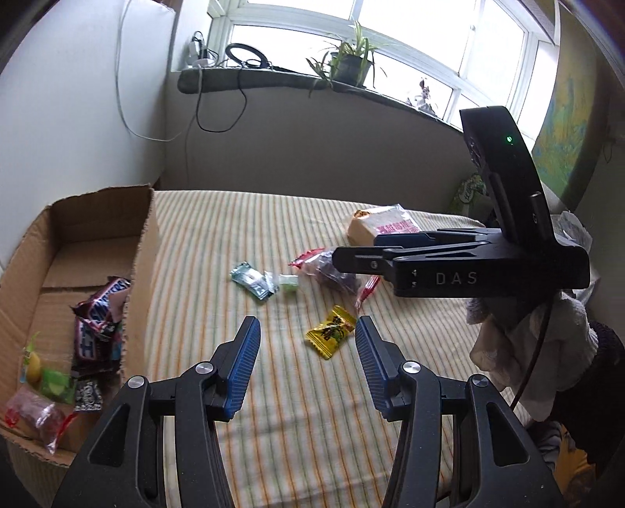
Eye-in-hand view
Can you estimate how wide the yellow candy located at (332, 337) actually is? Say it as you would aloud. Two centimetres
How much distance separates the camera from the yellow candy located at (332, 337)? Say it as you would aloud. Nineteen centimetres
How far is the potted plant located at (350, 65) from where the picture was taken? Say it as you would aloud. Fifty-one centimetres
